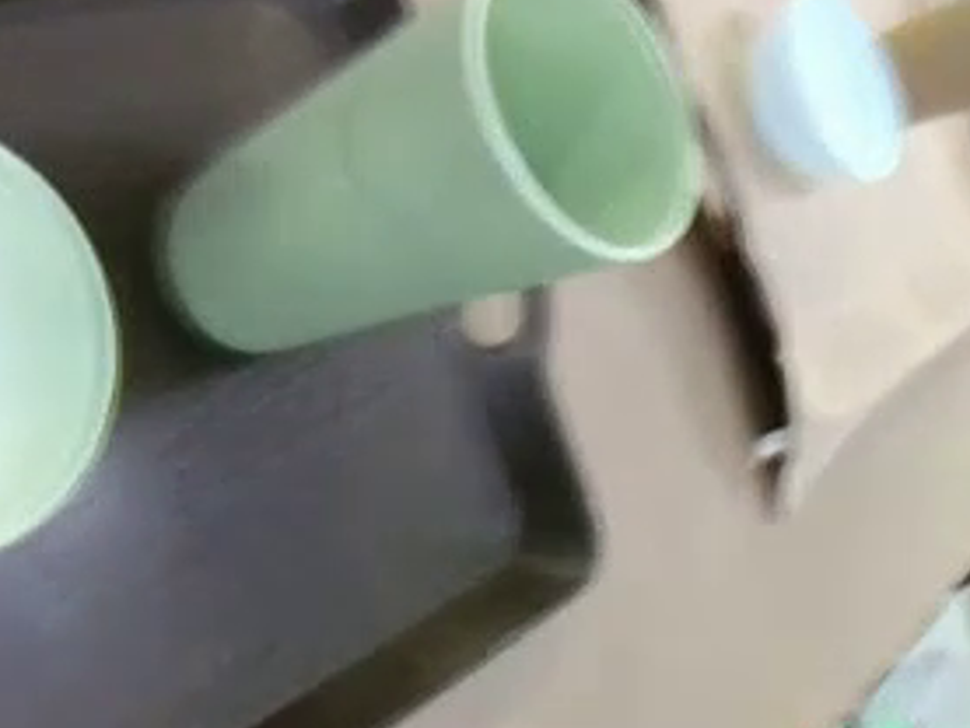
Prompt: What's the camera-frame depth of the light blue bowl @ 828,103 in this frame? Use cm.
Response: 66.4 centimetres

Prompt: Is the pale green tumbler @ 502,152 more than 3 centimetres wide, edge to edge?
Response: Yes

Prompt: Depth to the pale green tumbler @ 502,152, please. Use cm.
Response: 28.9 centimetres

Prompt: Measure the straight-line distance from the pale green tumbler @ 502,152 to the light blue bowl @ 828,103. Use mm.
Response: 424 millimetres

